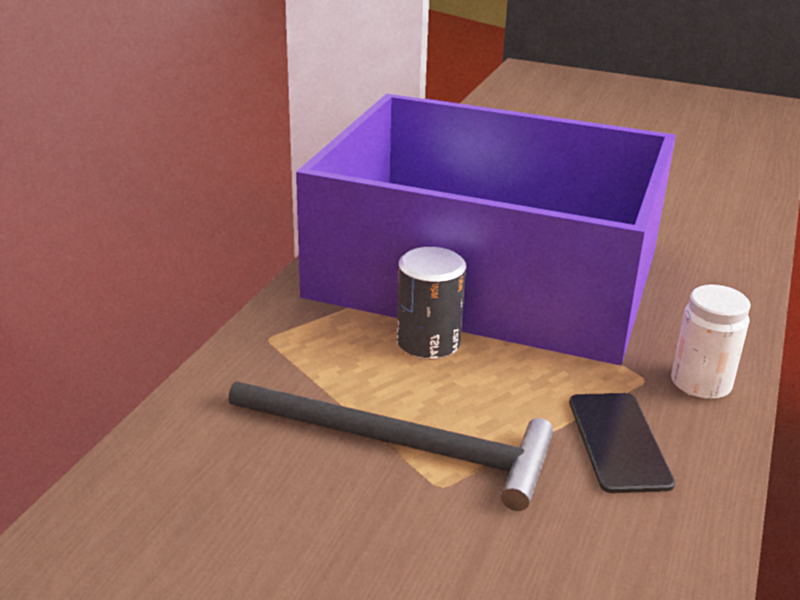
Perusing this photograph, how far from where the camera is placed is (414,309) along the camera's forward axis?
1061mm

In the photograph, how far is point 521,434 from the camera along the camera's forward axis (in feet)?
3.226

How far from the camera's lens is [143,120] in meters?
3.785

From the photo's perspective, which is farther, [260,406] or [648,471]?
[260,406]

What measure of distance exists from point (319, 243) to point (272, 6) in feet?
14.758

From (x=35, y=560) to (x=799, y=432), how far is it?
1842mm

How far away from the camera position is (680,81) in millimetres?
1980

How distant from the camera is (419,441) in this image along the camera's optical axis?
3.093ft

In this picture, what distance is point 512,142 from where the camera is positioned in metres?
1.319

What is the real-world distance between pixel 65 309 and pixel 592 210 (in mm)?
1707

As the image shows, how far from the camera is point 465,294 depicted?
1.119m

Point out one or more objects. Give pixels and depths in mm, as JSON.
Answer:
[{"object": "jar", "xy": [710, 341], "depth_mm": 1001}, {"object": "phone", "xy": [620, 443], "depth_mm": 962}]

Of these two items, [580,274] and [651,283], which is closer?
[580,274]

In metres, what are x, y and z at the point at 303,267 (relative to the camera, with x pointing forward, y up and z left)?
(1.181, 0.040, 0.118)

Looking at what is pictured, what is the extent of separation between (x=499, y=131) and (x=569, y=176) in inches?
4.47

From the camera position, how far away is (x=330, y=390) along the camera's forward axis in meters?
1.040

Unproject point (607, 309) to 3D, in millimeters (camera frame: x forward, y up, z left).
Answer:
(1065, -10, -229)

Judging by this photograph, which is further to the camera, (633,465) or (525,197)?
(525,197)
